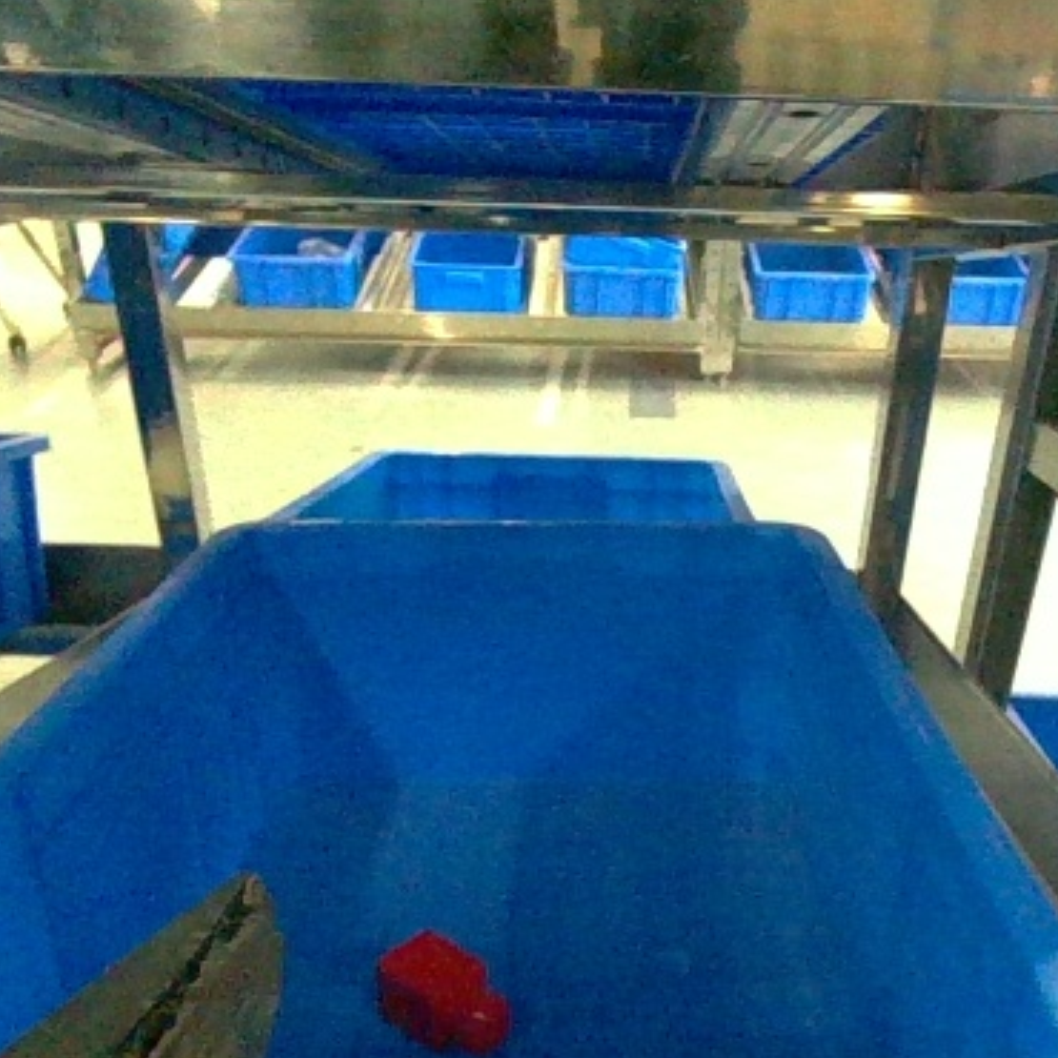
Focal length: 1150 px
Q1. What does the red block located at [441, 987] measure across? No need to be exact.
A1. Approximately 4 cm.

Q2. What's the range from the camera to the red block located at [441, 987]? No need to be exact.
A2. Approximately 48 cm.

